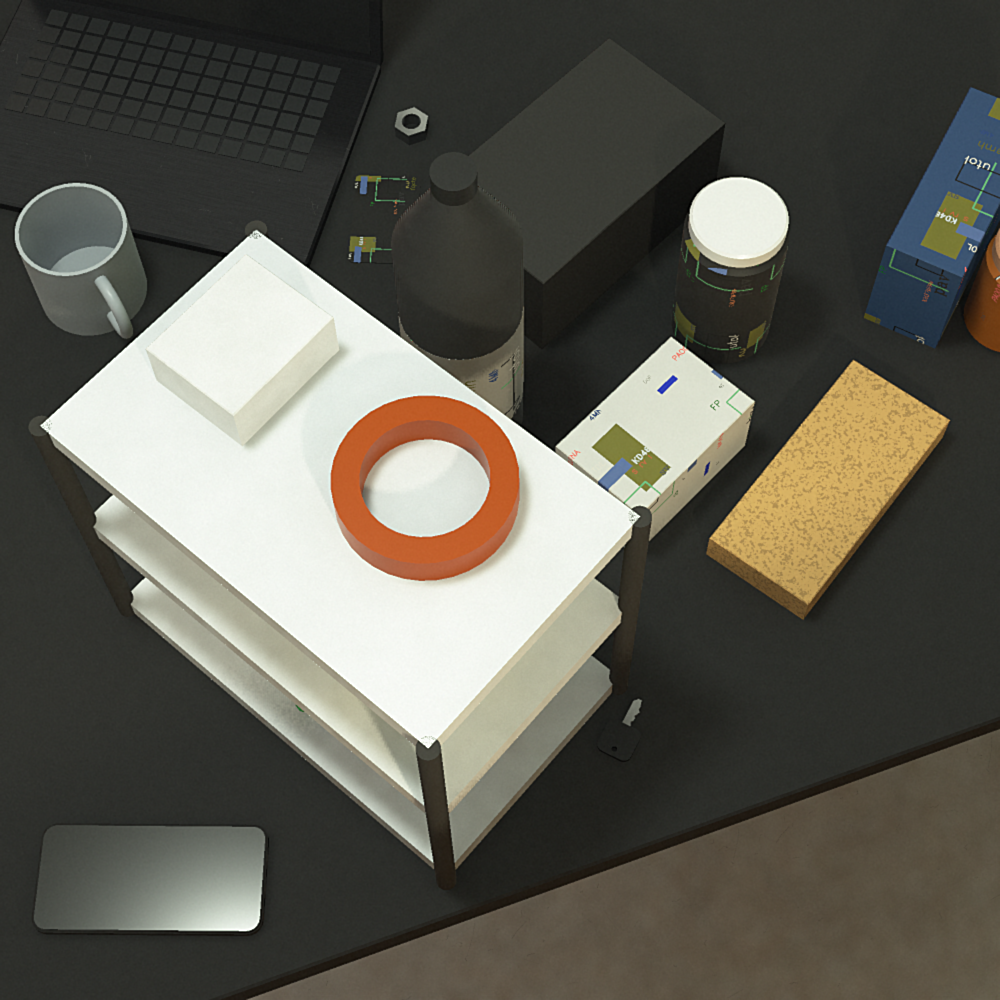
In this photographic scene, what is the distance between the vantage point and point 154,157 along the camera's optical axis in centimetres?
153.2

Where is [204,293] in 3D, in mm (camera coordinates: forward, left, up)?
(1109, 178, 124)

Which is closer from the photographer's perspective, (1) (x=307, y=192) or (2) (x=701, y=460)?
(2) (x=701, y=460)

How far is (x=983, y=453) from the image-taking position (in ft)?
4.64

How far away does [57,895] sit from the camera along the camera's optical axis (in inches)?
49.63

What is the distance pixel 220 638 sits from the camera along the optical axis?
47.45 inches

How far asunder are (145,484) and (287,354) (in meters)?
0.12

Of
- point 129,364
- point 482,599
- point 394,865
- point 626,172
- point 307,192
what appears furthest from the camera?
point 307,192

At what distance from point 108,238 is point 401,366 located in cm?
46.0

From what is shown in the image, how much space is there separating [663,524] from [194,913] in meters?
0.44

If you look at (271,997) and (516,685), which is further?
(271,997)

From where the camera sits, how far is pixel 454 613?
1057 millimetres

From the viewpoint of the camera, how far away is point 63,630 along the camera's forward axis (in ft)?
4.45

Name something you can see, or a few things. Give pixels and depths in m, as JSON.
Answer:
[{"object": "laptop", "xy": [190, 111], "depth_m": 1.553}]

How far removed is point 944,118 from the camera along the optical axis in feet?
5.11

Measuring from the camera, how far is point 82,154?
1534mm

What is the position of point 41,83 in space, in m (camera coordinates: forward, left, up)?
(1.567, 0.389, 0.353)

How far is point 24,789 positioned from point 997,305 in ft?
2.63
